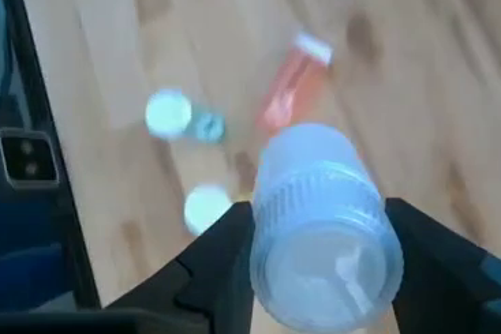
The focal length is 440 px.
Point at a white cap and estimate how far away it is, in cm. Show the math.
Pixel: (206, 203)
Endpoints: (185, 221), (223, 188)
Apparent span = √((223 − 185)² + (221 − 188)²) = 50 px
Real span ≈ 2.8 cm
Depth = focal length × real span / apparent span = 440 × 2.8 / 50 = 24.6 cm
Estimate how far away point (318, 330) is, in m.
0.09
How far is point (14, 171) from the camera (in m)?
0.31
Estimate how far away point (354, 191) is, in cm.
9.4
